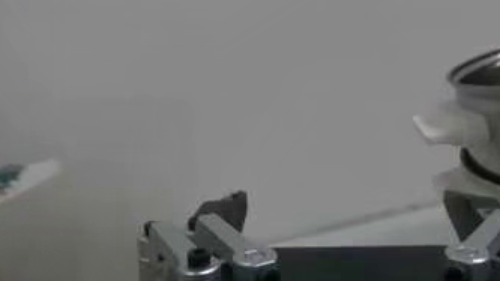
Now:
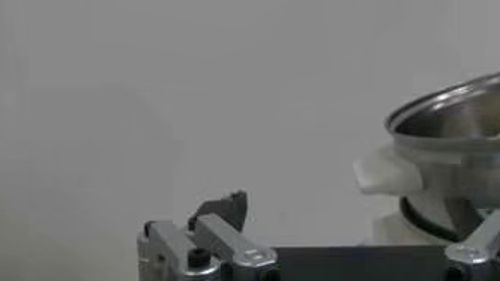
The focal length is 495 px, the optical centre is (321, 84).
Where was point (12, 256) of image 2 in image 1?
[81, 210]
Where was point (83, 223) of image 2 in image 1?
[144, 180]
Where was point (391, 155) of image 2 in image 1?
[455, 107]
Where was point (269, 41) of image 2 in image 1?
[322, 4]
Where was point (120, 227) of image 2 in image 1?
[179, 185]
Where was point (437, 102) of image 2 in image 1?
out of view
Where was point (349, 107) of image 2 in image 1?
[401, 70]
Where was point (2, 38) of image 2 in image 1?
[67, 4]
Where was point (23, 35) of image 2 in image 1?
[86, 1]
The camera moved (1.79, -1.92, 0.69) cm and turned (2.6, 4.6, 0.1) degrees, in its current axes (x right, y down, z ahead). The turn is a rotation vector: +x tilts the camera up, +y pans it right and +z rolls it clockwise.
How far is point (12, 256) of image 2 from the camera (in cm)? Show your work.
Same point in image 1: (81, 210)
Lens distortion: small
Corrected for the turn = (81, 210) rotated by (-2.6, -4.6, -0.1) degrees = (26, 241)
Parallax in y = 241 − 256 = -15 px
Pixels from centre = 241 − 84 = 157 px
Depth = (focal length × move down − pixels from centre × move ahead) / parallax = (495 × (-1.92) − 157 × 0.69) / (-15) = (-950.4 − 108.33) / (-15) = -1058.73 / (-15) = 70.6 cm
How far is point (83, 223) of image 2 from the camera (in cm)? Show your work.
Same point in image 1: (144, 180)
Lens distortion: small
Corrected for the turn = (144, 180) rotated by (-2.6, -4.6, -0.1) degrees = (96, 208)
Parallax in y = 208 − 223 = -15 px
Pixels from centre = 208 − 84 = 124 px
Depth = (focal length × move down − pixels from centre × move ahead) / parallax = (495 × (-1.92) − 124 × 0.69) / (-15) = (-950.4 − 85.56) / (-15) = -1035.96 / (-15) = 69.1 cm
